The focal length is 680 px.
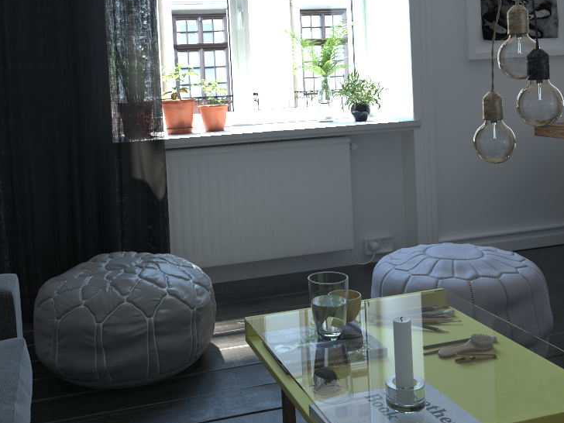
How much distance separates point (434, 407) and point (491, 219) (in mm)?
6268

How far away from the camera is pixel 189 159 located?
3.32 meters

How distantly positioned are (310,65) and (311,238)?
0.95 m

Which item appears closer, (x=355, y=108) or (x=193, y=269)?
(x=193, y=269)

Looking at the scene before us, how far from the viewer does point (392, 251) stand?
383cm

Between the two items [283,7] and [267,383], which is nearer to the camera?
[267,383]

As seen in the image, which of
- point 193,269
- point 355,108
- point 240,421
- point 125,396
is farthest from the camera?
point 355,108

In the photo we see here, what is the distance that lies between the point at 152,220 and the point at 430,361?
271 inches

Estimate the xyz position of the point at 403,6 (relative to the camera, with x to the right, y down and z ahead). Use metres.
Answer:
(0.65, -1.08, 3.56)

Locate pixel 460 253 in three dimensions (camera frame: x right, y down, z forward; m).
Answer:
(0.63, 0.14, 2.51)

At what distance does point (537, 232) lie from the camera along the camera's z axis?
13.1 ft

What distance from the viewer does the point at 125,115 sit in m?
3.05

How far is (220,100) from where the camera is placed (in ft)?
11.6

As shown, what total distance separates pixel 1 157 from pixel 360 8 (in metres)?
2.21

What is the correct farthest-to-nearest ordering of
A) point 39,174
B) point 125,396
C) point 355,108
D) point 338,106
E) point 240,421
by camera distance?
point 338,106 > point 355,108 > point 39,174 > point 125,396 > point 240,421

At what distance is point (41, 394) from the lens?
2402mm

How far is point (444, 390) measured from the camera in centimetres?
940

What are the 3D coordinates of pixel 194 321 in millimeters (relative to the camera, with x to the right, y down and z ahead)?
(-307, 379, 2464)

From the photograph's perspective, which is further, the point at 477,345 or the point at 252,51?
the point at 477,345

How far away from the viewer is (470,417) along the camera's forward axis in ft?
30.7

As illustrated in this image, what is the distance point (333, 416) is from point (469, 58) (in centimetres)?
761

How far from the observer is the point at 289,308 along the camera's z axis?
3159mm

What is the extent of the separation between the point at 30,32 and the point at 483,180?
2.49 meters
